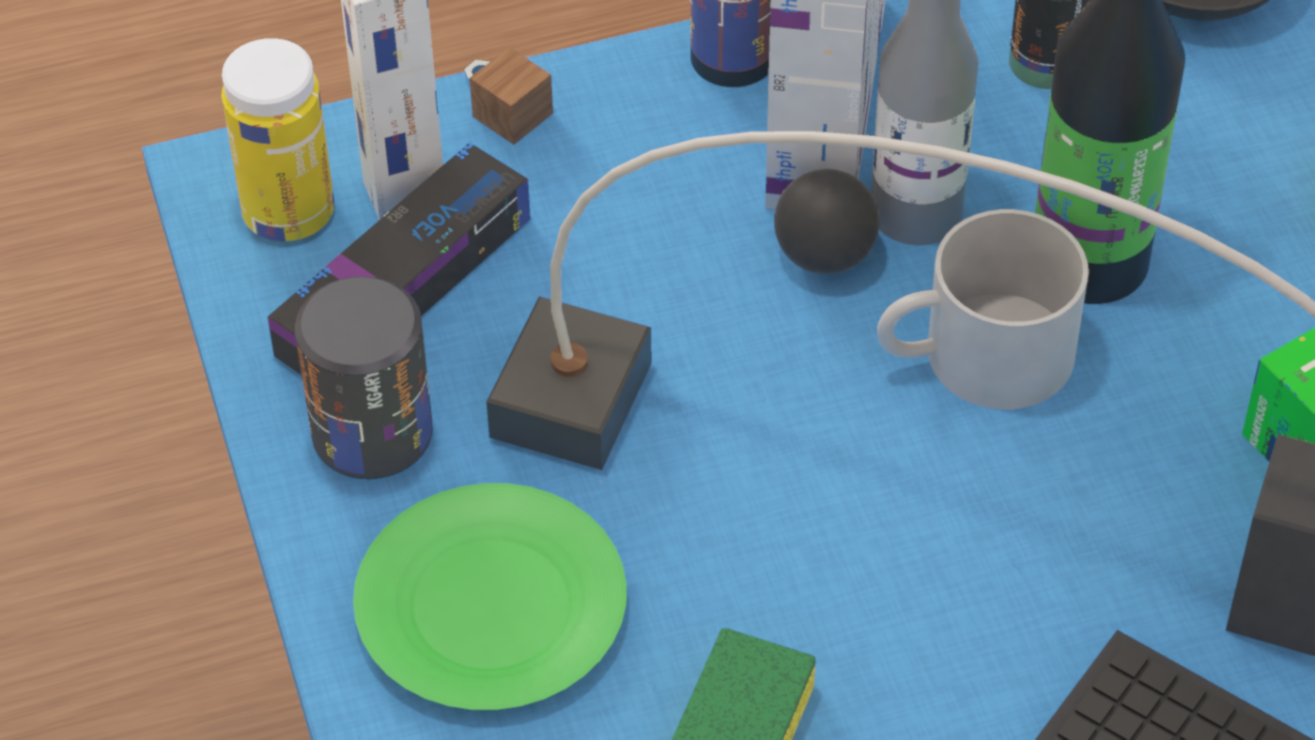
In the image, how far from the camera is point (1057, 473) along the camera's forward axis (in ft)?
6.22

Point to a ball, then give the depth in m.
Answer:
[827,222], 1.945 m

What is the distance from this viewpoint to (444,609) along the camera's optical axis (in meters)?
1.83

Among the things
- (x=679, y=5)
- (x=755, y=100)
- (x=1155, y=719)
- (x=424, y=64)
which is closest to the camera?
(x=1155, y=719)

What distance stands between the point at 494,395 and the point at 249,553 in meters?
0.99

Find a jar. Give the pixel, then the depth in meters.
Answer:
(277,140), 1.934 meters

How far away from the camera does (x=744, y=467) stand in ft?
6.24

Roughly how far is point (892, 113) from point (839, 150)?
0.199 feet

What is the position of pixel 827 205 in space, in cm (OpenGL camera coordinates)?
(10.6, 10.2, -194.6)

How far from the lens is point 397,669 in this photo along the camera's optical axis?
1.80m

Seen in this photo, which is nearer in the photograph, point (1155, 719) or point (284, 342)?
point (1155, 719)

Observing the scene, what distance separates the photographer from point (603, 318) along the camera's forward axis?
1.92 meters

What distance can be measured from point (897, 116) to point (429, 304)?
0.32 metres

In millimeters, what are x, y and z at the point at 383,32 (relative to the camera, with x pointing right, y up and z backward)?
(-165, 204, -1897)

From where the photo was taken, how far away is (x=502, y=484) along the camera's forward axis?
187.7cm

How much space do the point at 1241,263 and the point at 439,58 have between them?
1689mm

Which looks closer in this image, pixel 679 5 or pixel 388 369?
pixel 388 369

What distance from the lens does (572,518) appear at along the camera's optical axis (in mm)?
1862

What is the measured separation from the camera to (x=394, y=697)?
1802mm
